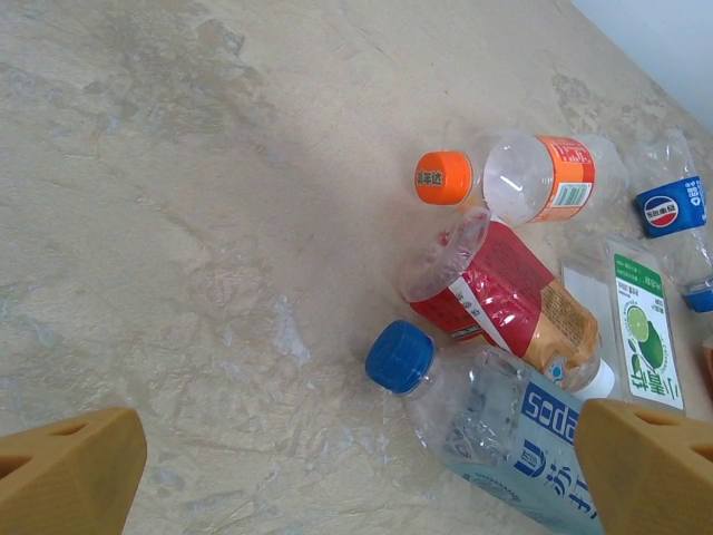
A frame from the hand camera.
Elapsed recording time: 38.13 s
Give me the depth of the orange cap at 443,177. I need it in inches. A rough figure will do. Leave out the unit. 9
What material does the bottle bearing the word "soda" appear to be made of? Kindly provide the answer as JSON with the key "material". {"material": "plastic"}
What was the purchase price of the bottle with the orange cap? The photo cannot show that.
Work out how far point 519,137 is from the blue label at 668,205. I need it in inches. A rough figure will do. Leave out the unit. 8
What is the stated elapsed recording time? The stated elapsed recording time is 38.13 s.
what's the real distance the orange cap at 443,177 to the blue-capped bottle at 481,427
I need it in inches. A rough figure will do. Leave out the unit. 5
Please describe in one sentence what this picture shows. Several plastic bottles with various labels lie on a mottled beige surface, with the two tips of a gripper visible at the lower edges.
